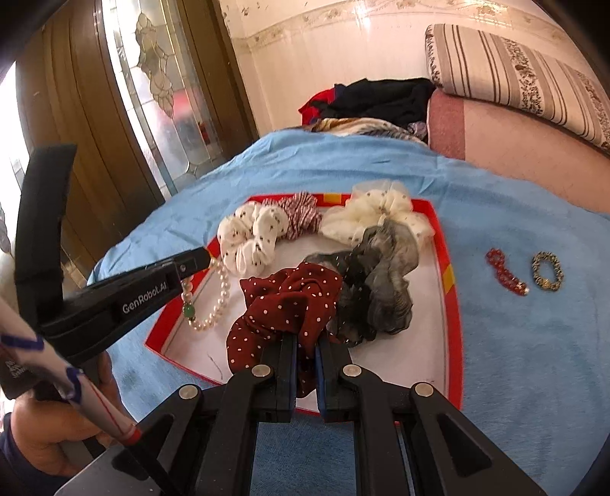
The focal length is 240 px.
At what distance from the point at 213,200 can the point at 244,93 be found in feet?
2.825

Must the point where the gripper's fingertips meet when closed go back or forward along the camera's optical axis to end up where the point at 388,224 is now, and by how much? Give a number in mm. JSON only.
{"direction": "forward", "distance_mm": 41}

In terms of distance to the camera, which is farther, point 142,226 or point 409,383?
point 142,226

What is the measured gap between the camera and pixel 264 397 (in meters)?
0.066

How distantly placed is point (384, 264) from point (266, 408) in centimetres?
11.9

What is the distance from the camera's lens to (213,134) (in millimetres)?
907

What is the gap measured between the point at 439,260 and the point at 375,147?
0.397m

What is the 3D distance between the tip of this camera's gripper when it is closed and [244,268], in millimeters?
126

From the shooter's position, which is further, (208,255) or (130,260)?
(130,260)

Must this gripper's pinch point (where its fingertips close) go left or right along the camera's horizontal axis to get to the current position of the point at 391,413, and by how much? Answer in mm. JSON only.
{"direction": "right", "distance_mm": 25}

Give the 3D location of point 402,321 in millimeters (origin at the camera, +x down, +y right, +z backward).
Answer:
(41, 72, -152)

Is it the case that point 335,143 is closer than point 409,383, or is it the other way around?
point 409,383

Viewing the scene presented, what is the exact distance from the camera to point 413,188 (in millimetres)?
345

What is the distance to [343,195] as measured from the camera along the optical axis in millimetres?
307

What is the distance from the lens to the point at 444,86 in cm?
36.4

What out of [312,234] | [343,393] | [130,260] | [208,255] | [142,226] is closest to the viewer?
[343,393]

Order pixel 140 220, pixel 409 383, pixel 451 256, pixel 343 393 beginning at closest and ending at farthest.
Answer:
pixel 343 393
pixel 409 383
pixel 451 256
pixel 140 220

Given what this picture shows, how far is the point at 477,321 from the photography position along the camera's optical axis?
0.544 ft

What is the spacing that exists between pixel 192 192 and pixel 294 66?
2.597ft

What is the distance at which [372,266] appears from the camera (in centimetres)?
15.8

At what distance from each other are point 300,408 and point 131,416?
0.189 metres

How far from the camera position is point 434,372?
0.472 feet

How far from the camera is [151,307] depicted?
94 millimetres

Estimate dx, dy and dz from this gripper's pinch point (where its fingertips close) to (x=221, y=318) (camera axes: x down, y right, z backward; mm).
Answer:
(18, -80, -89)

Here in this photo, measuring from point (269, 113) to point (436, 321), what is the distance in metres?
1.263

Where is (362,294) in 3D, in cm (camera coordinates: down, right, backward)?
(2.1, 4.2, -15.7)

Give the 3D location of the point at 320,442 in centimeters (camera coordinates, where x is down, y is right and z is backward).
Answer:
(12.3, 1.3, -12.7)
